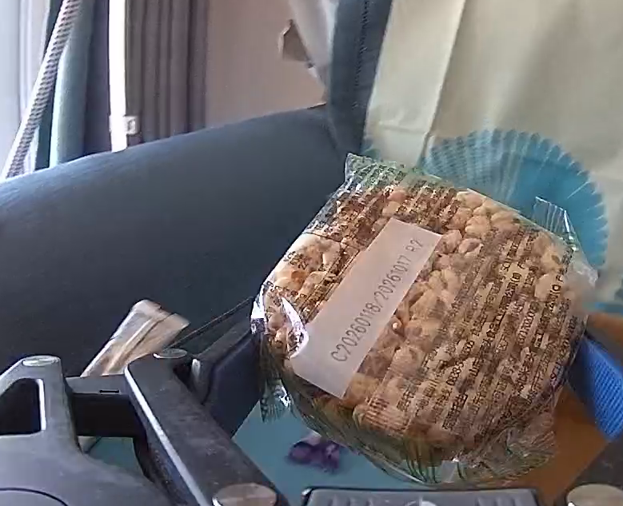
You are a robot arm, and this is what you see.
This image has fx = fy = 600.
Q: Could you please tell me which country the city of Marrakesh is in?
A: Morocco
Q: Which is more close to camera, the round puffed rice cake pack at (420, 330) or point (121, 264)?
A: The round puffed rice cake pack at (420, 330)
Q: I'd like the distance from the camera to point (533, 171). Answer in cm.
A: 63.8 cm
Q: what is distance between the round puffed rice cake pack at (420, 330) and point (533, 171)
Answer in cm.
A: 58.2 cm
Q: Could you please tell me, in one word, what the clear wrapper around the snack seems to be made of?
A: Plastic
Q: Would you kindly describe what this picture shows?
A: A gripper is at the bottom of the view, with a round, clear-wrapped puffed-grain snack bearing a white label between its jaws, and a dark blue padded surface and a pale cloth with a blue design behind it.
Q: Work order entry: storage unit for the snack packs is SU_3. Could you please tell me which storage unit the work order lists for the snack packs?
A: The work order lists storage unit SU_3.
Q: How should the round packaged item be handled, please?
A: Gently, without crushing it.
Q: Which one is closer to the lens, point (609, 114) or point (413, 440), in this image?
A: Point (413, 440)
